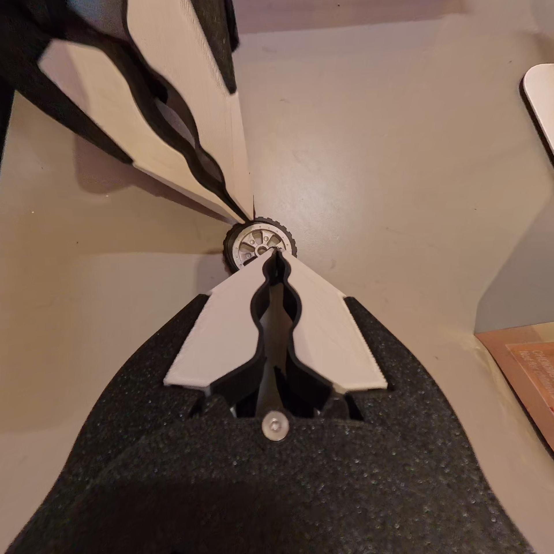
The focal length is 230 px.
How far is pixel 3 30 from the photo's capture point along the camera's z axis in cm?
8.1

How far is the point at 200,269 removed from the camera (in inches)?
5.98

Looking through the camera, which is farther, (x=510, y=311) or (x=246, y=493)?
(x=510, y=311)

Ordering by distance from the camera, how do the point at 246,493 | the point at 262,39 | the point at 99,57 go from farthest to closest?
the point at 262,39 > the point at 99,57 > the point at 246,493

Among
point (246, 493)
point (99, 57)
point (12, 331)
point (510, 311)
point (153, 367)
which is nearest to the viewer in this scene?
point (246, 493)

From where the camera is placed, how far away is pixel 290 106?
0.19 meters

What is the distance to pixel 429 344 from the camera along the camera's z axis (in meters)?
0.15

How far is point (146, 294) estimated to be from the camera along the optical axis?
14.6 centimetres

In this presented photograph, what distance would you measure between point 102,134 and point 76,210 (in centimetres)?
7.7

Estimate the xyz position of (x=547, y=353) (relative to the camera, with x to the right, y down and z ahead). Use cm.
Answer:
(14.5, 4.1, 12.5)

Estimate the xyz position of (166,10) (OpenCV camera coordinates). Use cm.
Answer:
(-3.8, -9.2, 8.0)

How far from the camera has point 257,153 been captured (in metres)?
0.17

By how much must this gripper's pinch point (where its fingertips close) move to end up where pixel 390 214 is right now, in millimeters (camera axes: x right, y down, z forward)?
(83, -31, 18)

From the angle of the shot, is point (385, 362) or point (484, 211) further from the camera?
point (484, 211)

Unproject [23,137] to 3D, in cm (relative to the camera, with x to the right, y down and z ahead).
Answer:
(-17.8, -9.7, 16.3)

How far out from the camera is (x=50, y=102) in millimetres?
95

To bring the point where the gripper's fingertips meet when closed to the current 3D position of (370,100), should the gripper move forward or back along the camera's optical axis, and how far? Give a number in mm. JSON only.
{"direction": "forward", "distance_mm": 40}

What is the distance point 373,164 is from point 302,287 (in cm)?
13.5

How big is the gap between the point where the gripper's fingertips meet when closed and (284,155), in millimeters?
80

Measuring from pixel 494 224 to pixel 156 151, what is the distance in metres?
0.23

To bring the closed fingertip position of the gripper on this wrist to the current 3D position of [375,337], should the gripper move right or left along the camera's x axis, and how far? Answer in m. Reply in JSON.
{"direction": "right", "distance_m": 0.032}

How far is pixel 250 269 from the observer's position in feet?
0.37

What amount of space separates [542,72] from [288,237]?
0.925 ft

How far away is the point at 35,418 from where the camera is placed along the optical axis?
0.13 meters

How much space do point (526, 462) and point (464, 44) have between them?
335 millimetres

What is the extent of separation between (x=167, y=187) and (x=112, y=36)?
0.07m

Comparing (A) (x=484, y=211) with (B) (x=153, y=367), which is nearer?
(B) (x=153, y=367)
